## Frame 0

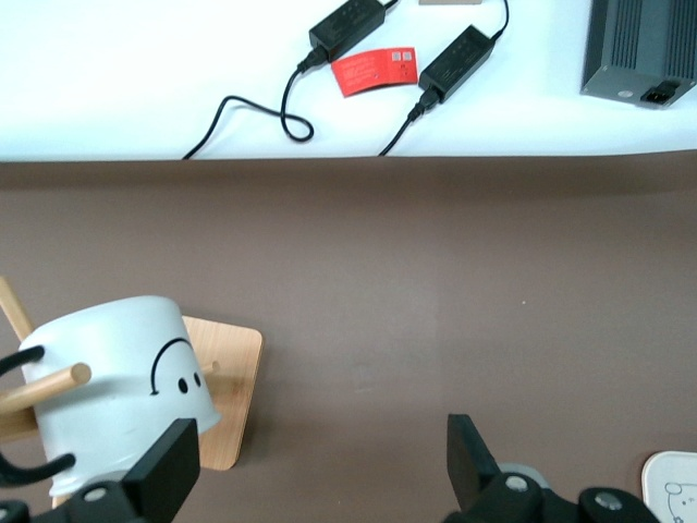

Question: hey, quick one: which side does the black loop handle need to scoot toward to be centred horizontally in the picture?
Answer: Right

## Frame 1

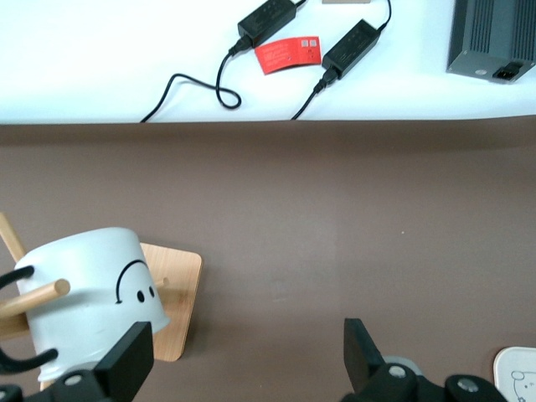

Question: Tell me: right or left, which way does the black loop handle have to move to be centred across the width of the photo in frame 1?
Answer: Right

